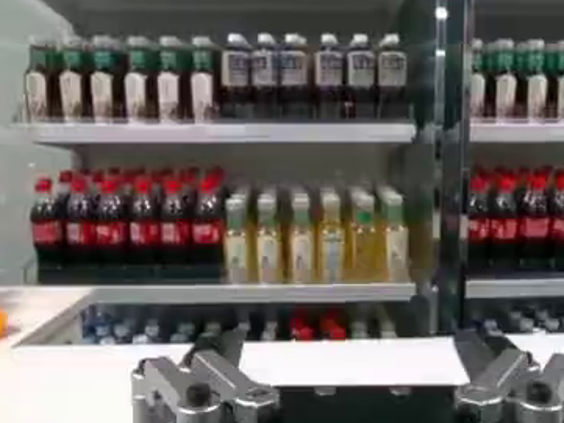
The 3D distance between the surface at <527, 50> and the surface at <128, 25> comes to 41 in.
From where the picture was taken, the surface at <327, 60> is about 46 in away.
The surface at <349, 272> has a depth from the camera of 46 in.
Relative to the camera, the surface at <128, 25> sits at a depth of 57 in.
